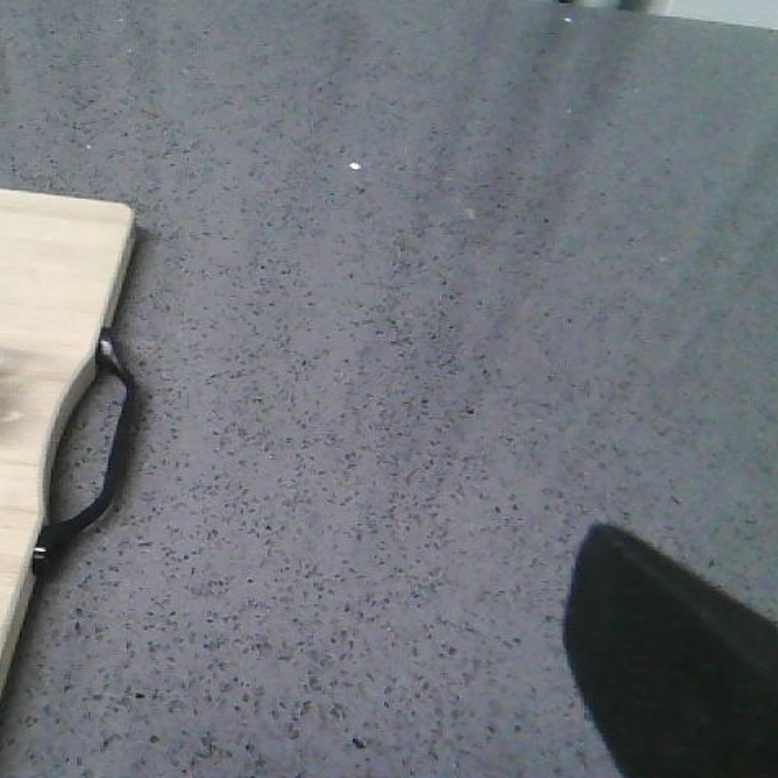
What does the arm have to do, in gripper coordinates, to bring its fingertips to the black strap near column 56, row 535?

The gripper should go 7.6 cm to the left, 8.5 cm down and 14.8 cm forward.

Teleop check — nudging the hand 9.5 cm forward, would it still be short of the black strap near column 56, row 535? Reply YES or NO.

YES.

